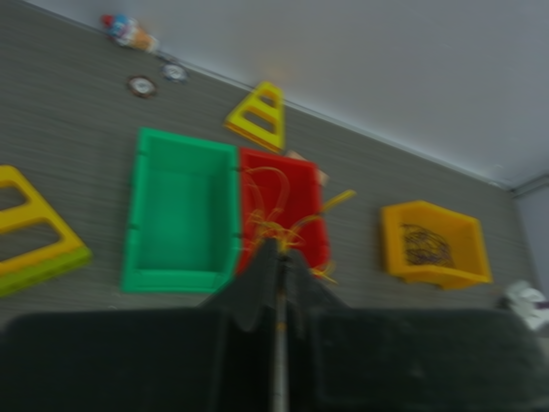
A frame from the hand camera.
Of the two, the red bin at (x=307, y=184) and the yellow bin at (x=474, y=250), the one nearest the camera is the red bin.
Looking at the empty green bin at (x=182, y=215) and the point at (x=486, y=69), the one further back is the point at (x=486, y=69).
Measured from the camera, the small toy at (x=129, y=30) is 54.3 cm away.
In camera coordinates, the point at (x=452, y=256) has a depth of 66.9 cm.
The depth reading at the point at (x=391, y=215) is 62.0 cm.
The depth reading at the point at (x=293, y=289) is 9.3 cm.
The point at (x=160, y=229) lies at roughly 47.6 cm from the camera.
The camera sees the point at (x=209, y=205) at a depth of 51.8 cm.
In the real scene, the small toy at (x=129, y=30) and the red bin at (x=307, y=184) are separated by 34.1 cm, point to point.
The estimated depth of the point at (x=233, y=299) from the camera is 8.7 cm.
